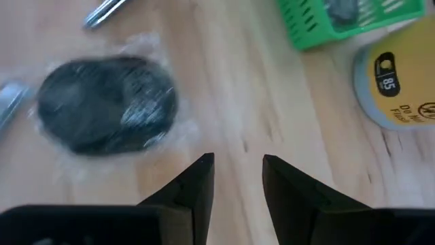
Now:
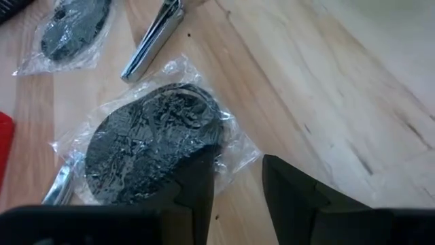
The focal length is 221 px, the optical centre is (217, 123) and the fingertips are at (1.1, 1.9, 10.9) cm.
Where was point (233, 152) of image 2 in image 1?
[181, 131]
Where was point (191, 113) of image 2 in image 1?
[154, 88]
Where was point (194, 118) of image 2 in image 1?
[156, 92]
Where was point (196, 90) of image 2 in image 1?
[160, 70]
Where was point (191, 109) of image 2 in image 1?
[154, 84]
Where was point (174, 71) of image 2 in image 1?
[144, 44]
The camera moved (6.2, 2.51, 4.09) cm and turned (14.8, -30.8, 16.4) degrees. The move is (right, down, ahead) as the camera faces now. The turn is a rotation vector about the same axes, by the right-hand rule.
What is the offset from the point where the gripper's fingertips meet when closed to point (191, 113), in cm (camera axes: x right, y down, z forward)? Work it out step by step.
In image 1: (154, 88)
Lens distortion: small
Without the rotation = (154, 88) rotated by (-14.8, 30.8, -16.4) degrees = (276, 148)
Disparity in x = 276 - 191 = 85 px
Pixels from centre = 276 - 217 = 59 px
Depth = (focal length * move right - pixels from centre * move ahead) / disparity = (221 * 6.2 - 59 * 4.09) / 85 = (1370.2 - 241.31) / 85 = 1128.89 / 85 = 13.3 cm
Right of the camera = (x - centre x) * depth / focal length = (191 - 217) * 13.3 / 221 = -1.6 cm
Down from the camera = (y - centre y) * depth / focal length = (113 - 123) * 13.3 / 221 = -0.6 cm
From the fingertips = (right, down, depth) - fingertips = (-1.6, -0.6, 13.3) - (1.1, 1.9, 10.9) = (-2.7, -2.5, 2.4) cm
If I closed now, would that point be between the fingertips? no
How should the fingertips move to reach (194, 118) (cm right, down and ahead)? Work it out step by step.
In image 1: (156, 92)
Lens distortion: small
Without the rotation = (156, 92) rotated by (-14.8, 30.8, -16.4) degrees = (279, 151)
Disparity in x = 279 - 194 = 85 px
Pixels from centre = 279 - 217 = 62 px
Depth = (focal length * move right - pixels from centre * move ahead) / disparity = (221 * 6.2 - 62 * 4.09) / 85 = (1370.2 - 253.58) / 85 = 1116.62 / 85 = 13.1 cm
Right of the camera = (x - centre x) * depth / focal length = (194 - 217) * 13.1 / 221 = -1.4 cm
Down from the camera = (y - centre y) * depth / focal length = (118 - 123) * 13.1 / 221 = -0.3 cm
From the fingertips = (right, down, depth) - fingertips = (-1.4, -0.3, 13.1) - (1.1, 1.9, 10.9) = (-2.5, -2.2, 2.2) cm
If I closed now, would that point be between the fingertips? no
